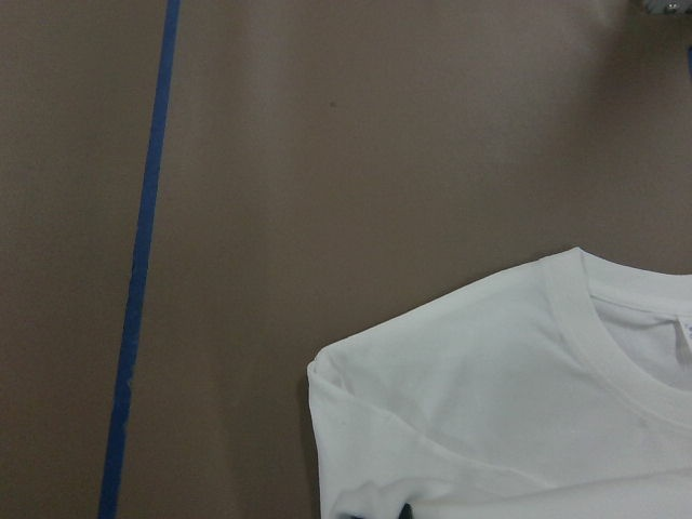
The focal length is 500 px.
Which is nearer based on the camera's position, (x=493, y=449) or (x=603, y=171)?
(x=493, y=449)

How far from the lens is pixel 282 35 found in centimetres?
37.3

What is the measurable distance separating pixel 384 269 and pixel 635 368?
16.1 centimetres

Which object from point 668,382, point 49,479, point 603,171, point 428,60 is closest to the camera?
point 49,479

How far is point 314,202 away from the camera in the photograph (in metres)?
0.331

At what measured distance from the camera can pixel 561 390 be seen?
0.971ft

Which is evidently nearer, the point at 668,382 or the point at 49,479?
the point at 49,479

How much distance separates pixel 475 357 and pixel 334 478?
0.348 ft

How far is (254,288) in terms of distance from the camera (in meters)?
0.312

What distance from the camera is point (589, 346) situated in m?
0.305

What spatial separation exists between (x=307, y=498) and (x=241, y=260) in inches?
5.70

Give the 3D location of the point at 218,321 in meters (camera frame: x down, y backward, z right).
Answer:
(0.036, -0.305, -0.077)

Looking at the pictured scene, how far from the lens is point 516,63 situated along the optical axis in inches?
14.64

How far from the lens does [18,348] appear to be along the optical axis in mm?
296

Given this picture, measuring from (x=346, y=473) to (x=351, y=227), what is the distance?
147mm

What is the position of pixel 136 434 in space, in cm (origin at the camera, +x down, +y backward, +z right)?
(9.6, -28.2, -11.8)

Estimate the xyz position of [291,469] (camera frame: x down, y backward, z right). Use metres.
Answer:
(0.115, -0.279, -0.031)

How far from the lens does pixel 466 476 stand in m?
0.278

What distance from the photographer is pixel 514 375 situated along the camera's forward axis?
297 millimetres

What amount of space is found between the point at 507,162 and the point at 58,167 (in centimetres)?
30.2

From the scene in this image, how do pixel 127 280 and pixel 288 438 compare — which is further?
pixel 127 280

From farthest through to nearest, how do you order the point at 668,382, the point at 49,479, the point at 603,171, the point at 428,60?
the point at 428,60, the point at 603,171, the point at 668,382, the point at 49,479

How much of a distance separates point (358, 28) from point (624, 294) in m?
0.264
